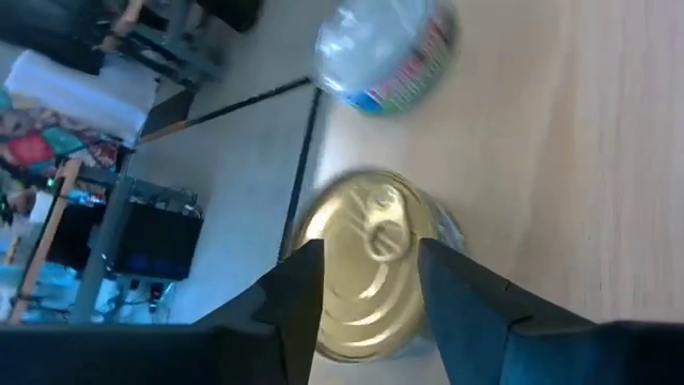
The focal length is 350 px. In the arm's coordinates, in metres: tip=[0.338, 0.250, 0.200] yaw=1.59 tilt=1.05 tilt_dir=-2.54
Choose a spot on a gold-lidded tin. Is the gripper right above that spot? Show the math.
Gold-lidded tin: at (368, 262)
Spot straight below the gripper: (469, 286)
Error right in the picture ≈ -0.028 m
Error up in the picture ≈ 0.010 m
Picture right, in the arm's axes = (cos(yaw), sin(yaw)) = (cos(1.59), sin(1.59)) = (-0.019, 1.000)
Picture up, in the arm's axes = (-sin(yaw), cos(yaw)) = (-1.000, -0.019)
Move = error right × picture right + error up × picture up = -0.028 × (-0.019, 1.000) + 0.010 × (-1.000, -0.019) = (-0.009, -0.028) m
Target = tip + move = (0.338, 0.250) + (-0.009, -0.028) = (0.329, 0.222) m
Distance to move = √((-0.009)² + (-0.028)²) = 0.029 m
Lined up (within 0.02 m)? 0.029 ≥ 0.02, so no
